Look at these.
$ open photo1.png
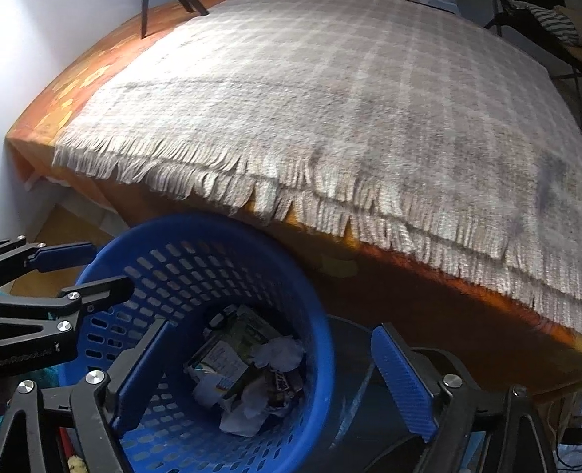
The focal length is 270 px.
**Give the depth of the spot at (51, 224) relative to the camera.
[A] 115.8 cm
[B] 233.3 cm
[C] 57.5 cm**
[C]

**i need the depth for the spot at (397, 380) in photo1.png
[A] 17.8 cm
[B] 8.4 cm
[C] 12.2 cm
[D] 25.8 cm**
[B]

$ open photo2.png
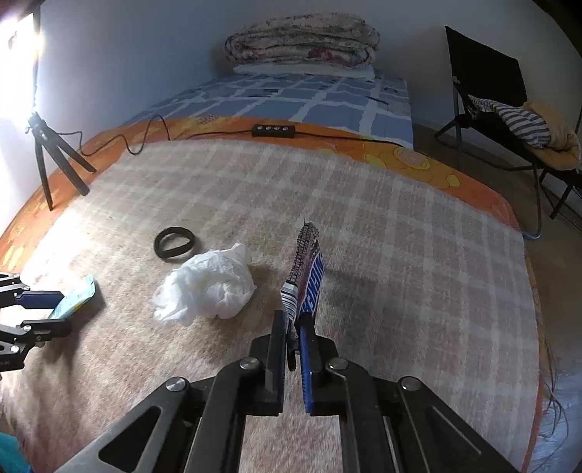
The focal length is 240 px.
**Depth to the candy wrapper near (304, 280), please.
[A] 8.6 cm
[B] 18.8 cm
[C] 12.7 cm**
[C]

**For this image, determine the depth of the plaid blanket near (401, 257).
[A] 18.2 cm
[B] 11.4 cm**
[A]

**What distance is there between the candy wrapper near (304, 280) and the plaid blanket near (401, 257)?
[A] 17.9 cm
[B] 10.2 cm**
[B]

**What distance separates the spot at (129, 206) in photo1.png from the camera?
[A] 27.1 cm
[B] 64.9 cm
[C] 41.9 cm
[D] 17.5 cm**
[A]

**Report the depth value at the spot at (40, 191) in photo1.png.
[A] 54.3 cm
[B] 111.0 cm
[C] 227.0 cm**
[A]

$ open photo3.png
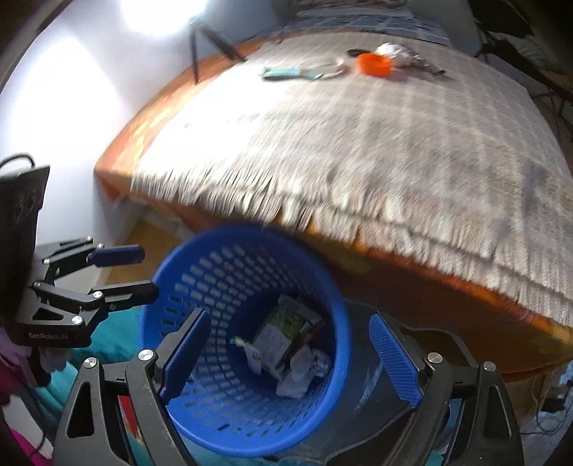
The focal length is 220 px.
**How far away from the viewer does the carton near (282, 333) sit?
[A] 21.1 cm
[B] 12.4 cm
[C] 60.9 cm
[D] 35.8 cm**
[D]

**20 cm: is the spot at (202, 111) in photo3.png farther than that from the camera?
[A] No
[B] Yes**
[B]

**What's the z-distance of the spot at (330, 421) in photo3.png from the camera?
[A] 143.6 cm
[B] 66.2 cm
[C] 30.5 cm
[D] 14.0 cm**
[C]

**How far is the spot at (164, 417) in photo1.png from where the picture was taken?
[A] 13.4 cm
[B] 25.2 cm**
[B]

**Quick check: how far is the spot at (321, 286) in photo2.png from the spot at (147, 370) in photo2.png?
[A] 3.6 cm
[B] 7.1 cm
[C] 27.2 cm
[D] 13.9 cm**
[D]

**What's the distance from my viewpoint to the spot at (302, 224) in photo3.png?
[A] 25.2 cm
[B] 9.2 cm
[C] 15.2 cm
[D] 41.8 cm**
[C]

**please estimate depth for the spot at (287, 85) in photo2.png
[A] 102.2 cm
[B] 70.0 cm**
[B]

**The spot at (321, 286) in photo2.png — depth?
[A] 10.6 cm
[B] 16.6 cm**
[B]

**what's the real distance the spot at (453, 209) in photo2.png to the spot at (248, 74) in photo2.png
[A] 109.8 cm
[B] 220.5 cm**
[A]

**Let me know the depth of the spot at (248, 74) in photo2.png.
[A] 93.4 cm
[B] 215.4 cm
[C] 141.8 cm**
[A]

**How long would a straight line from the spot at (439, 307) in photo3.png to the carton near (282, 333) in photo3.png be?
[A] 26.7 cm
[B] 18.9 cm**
[A]

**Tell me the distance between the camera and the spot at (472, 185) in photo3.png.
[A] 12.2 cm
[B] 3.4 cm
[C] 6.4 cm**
[A]

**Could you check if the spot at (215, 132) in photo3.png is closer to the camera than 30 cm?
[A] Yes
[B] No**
[A]

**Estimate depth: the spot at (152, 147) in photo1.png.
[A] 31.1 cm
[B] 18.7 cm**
[B]

